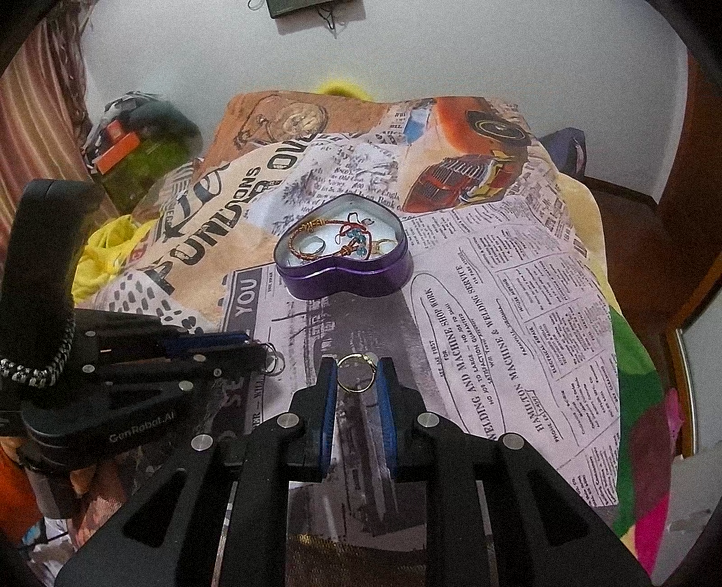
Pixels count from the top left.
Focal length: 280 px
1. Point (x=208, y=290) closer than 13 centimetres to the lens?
nope
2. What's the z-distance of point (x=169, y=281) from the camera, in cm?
21.3 centimetres
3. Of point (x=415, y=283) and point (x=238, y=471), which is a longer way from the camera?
point (x=415, y=283)
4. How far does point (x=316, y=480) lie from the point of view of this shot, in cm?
6.5 centimetres
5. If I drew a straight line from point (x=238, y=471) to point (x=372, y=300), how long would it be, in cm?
14.9 centimetres
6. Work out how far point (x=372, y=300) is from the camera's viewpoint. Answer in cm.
19.6 centimetres
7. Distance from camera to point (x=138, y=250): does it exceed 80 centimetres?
nope
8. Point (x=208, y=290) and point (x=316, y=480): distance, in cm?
20.8 centimetres
